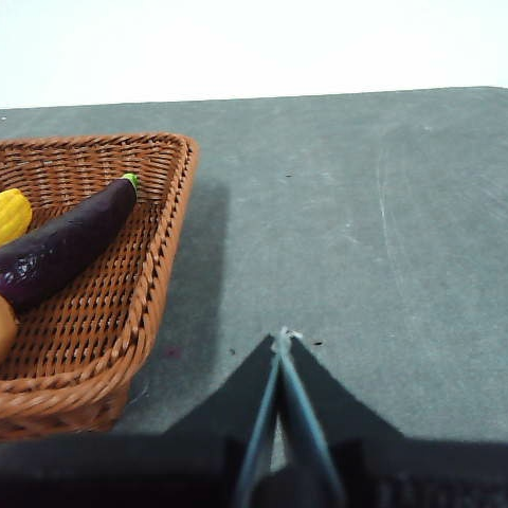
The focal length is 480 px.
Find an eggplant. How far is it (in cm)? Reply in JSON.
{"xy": [31, 267], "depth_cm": 28.1}
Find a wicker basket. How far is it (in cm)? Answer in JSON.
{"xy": [83, 344], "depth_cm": 27.9}
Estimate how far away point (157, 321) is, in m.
0.23
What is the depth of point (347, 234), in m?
0.40
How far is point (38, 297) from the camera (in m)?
0.29
